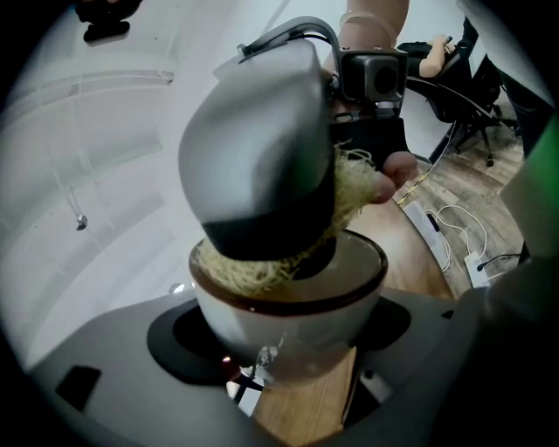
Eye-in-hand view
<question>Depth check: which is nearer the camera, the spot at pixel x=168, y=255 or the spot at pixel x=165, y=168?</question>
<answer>The spot at pixel x=165, y=168 is in front.</answer>
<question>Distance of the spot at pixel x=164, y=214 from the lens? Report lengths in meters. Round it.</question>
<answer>Somewhere near 2.8 metres.</answer>
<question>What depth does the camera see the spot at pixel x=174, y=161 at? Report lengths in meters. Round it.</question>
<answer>Estimated at 1.9 metres.</answer>
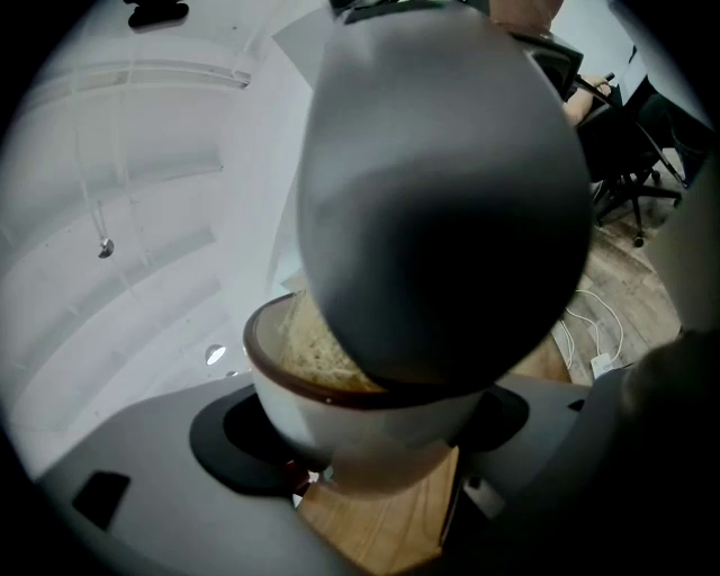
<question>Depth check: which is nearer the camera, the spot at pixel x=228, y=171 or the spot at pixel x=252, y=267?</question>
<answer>The spot at pixel x=228, y=171 is in front.</answer>
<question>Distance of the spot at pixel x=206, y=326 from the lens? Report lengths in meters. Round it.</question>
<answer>Somewhere near 3.3 metres.</answer>
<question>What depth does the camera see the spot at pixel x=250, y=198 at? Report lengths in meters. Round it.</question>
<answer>Estimated at 1.9 metres.</answer>
